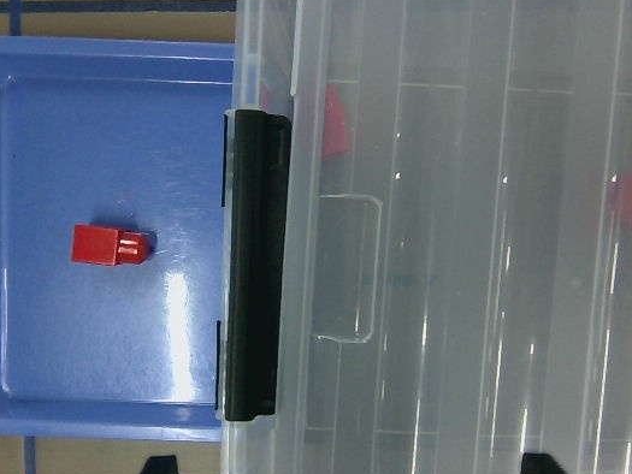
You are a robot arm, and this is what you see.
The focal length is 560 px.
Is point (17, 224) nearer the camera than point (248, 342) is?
no
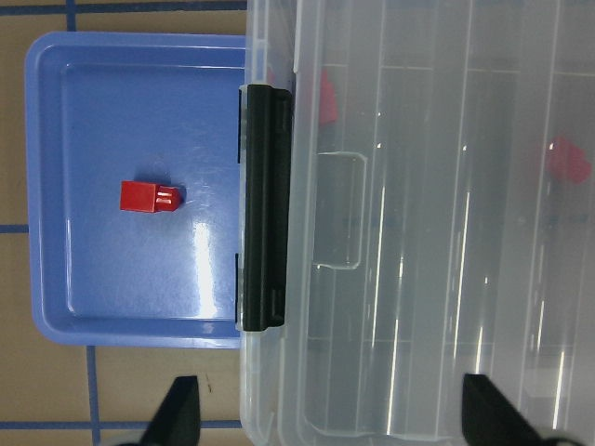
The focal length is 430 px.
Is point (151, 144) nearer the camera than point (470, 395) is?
no
